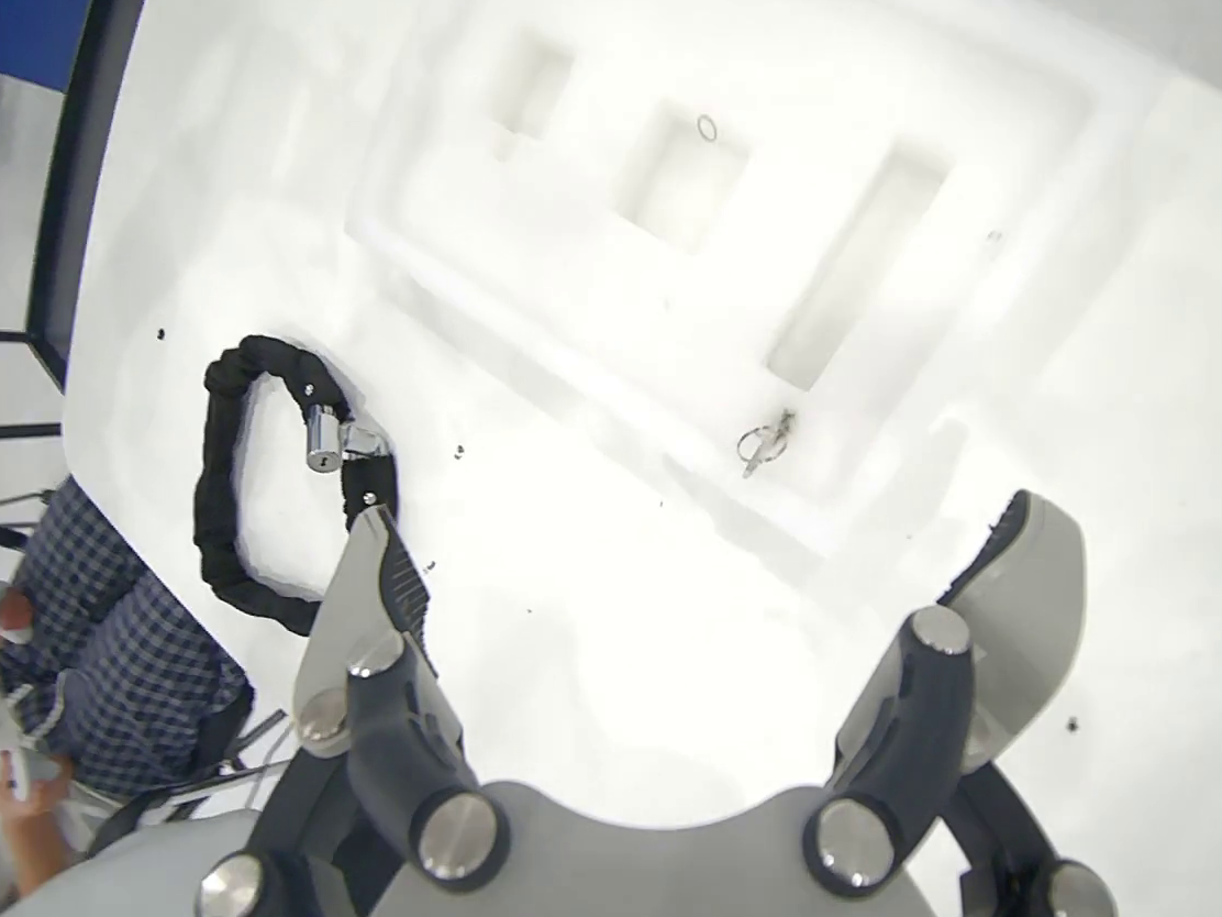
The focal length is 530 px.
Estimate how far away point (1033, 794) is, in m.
0.234
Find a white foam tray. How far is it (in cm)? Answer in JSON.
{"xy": [826, 84], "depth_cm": 20.2}
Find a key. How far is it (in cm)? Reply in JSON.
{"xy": [765, 442], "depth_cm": 22.7}
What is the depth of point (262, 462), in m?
0.384
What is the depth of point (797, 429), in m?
0.222
